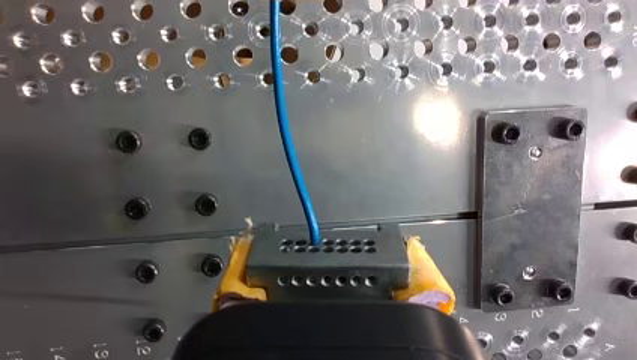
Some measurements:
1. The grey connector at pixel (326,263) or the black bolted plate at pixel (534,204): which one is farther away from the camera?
The black bolted plate.
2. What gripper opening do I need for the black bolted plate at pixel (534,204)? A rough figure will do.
0.05 m.
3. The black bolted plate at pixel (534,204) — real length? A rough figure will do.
0.10 m.
